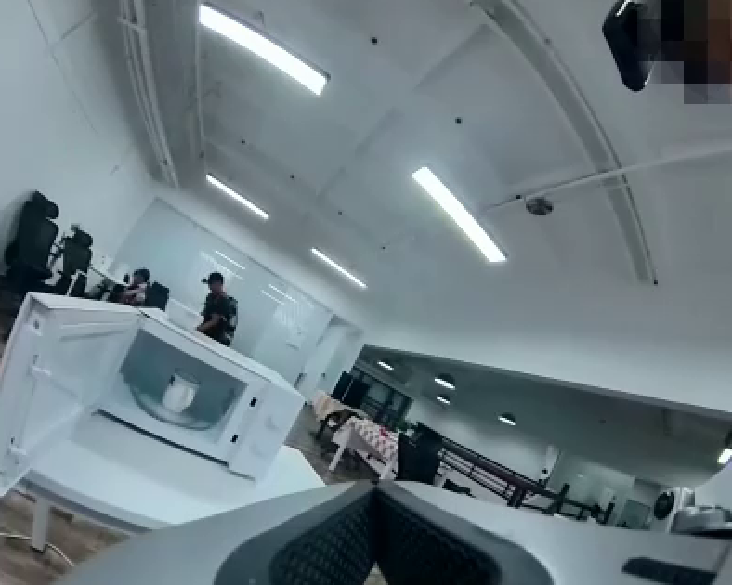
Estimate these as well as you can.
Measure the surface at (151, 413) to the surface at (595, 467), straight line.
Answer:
30.4 feet.
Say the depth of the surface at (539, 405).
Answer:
19.3 feet.
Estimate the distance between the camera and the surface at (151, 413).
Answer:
1.7 feet.
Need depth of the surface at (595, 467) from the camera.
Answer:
17.3 feet.
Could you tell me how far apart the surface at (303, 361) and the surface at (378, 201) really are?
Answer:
11.3 feet.
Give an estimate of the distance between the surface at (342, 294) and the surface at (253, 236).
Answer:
7.4 feet.
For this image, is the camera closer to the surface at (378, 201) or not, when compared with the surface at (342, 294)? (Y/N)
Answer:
Y.
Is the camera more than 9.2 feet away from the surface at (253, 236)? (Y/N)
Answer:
Y.
